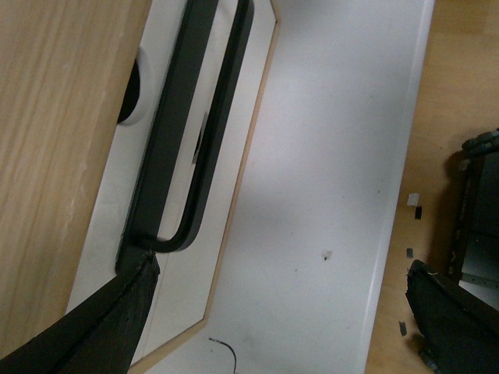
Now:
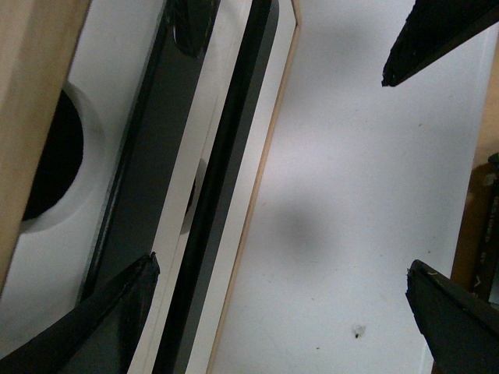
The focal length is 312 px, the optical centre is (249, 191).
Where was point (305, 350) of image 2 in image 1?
[286, 272]
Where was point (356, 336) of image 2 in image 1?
[325, 258]
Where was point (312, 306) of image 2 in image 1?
[291, 239]
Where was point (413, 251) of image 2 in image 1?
[366, 192]
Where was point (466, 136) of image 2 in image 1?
[405, 104]
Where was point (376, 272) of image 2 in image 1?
[340, 209]
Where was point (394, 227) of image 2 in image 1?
[353, 174]
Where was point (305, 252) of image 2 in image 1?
[285, 197]
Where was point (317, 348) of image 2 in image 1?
[296, 270]
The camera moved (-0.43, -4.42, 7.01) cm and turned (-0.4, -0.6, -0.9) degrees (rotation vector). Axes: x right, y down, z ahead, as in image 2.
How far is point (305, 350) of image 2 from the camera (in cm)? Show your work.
In image 1: (286, 272)
Lens distortion: small
Corrected for the turn = (286, 272) rotated by (0.4, 0.6, 0.9) degrees = (288, 270)
Shift in y = 270 − 350 = -80 px
Pixels from centre = 270 − 191 = 79 px
Depth = (focal length × move down − pixels from centre × move ahead) ÷ shift = (312 × (-4.42) − 79 × 7.01) ÷ (-80) = (-1379.04 − 553.79) ÷ (-80) = -1932.83 ÷ (-80) = 24.2 cm
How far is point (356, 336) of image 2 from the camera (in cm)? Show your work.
In image 1: (325, 258)
Lens distortion: small
Corrected for the turn = (325, 258) rotated by (0.4, 0.6, 0.9) degrees = (327, 257)
Shift in y = 257 − 336 = -79 px
Pixels from centre = 257 − 191 = 66 px
Depth = (focal length × move down − pixels from centre × move ahead) ÷ shift = (312 × (-4.42) − 66 × 7.01) ÷ (-79) = (-1379.04 − 462.66) ÷ (-79) = -1841.7 ÷ (-79) = 23.3 cm
